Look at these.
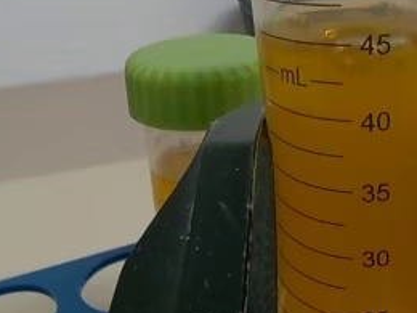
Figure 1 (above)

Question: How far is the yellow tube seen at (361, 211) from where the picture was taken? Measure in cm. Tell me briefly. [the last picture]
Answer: Around 8.0 cm.

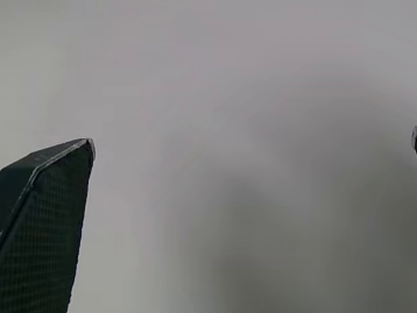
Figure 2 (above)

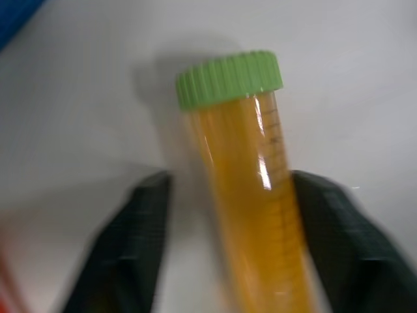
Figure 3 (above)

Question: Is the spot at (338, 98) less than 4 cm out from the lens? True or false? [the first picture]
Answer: False.

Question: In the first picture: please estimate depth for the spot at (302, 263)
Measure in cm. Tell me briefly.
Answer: Around 8.9 cm.

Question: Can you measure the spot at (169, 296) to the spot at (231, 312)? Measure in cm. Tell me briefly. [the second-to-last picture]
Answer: roughly 2.0 cm

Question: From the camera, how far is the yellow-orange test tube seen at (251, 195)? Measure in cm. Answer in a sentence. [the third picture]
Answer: I'd say 9.0 cm.

